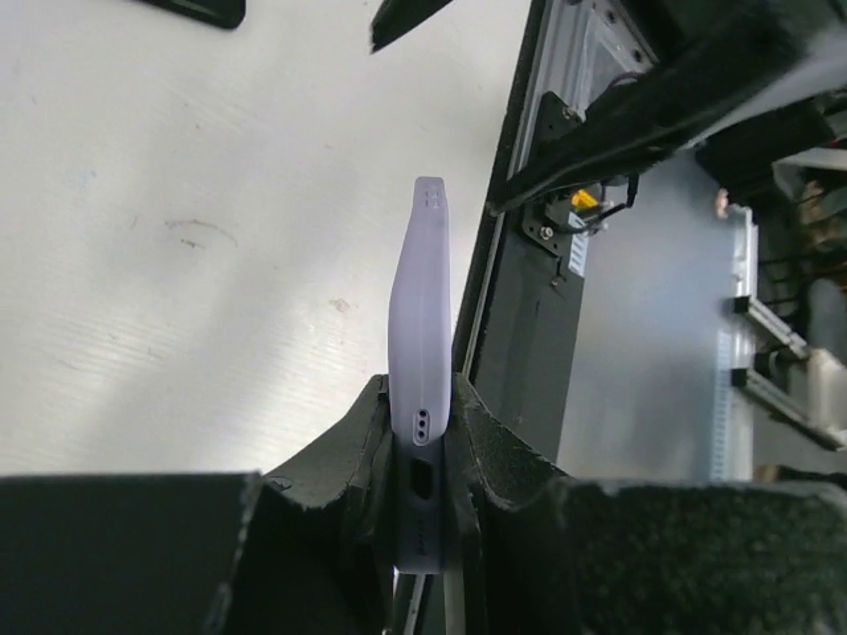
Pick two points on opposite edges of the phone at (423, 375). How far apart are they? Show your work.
Physical span ≈ 1.2 cm
Opposite edges: (388, 375), (450, 375)
Span in the image = 450 - 388 = 62 px
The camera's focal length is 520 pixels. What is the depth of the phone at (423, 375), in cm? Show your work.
Depth = focal length · physical span / span in the image = 520 · 1.2 / 62 = 10.1 cm
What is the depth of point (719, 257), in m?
0.844
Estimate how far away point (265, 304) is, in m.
0.375
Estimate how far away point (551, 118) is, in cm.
60.5
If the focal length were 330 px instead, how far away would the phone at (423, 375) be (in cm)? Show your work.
Depth = focal length · physical span / span in the image = 330 · 1.2 / 62 = 6.4 cm
